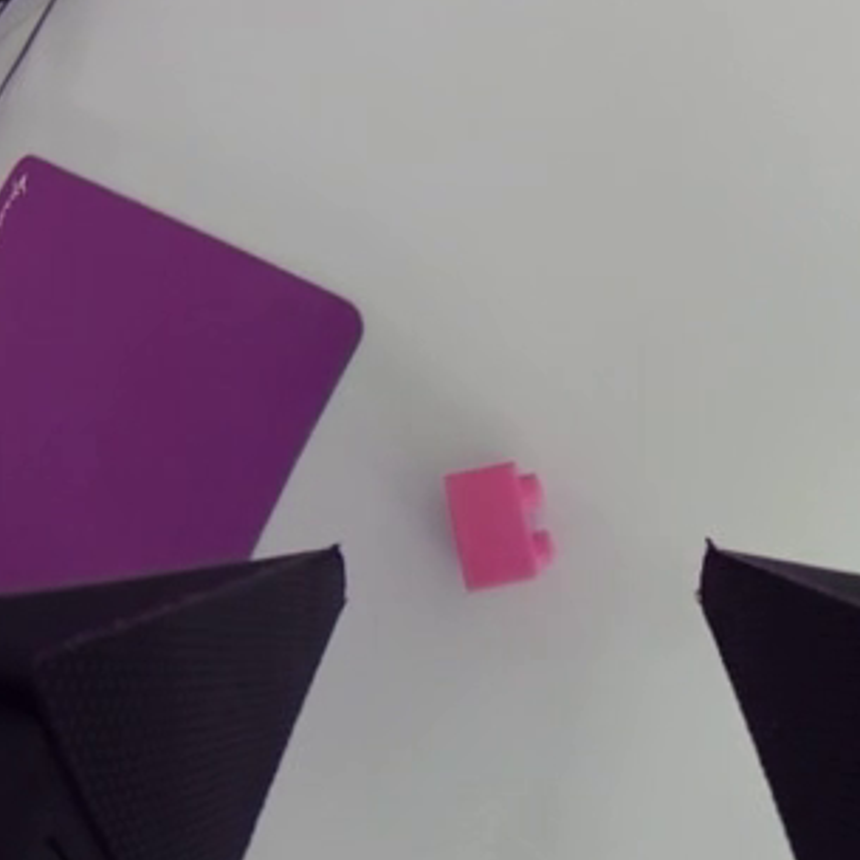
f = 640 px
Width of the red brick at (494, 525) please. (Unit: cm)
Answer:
about 2.3 cm
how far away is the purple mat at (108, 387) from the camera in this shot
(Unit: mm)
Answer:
about 218 mm
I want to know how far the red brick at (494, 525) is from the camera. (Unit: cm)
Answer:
about 16.5 cm
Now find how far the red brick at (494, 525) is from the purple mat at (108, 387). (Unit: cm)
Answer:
about 17.0 cm
